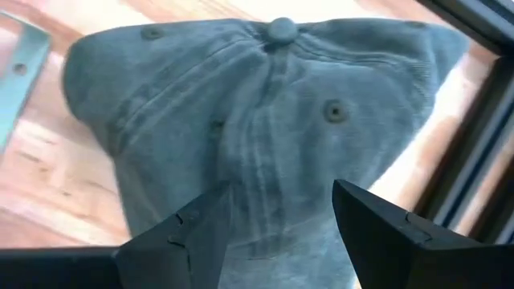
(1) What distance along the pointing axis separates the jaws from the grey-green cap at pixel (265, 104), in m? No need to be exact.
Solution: about 0.03 meters
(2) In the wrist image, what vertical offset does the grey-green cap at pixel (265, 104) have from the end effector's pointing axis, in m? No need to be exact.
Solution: up 0.03 meters
